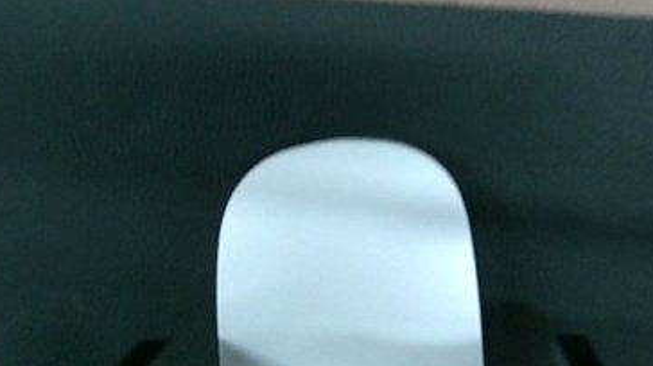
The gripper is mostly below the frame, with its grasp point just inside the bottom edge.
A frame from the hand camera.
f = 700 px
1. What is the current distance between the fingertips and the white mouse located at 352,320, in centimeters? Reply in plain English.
The white mouse located at 352,320 sits 1.1 centimeters from the gripper's fingertips.
